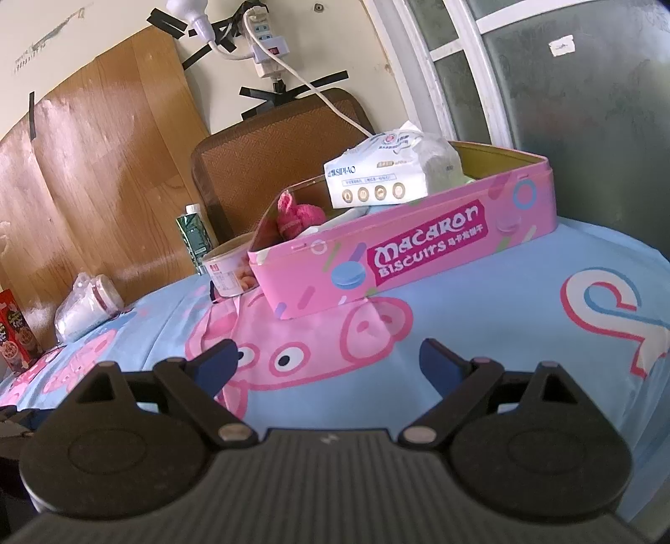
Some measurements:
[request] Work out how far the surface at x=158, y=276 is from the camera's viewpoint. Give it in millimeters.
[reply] 573 millimeters.
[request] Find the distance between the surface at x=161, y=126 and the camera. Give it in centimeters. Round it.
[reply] 47 centimeters.
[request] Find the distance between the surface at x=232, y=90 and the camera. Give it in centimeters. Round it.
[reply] 49 centimeters.
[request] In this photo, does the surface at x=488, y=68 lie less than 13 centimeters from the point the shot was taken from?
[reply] No.
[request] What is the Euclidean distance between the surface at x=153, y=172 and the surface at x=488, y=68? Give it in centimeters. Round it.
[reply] 58 centimeters.
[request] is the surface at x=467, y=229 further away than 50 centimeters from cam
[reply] No.
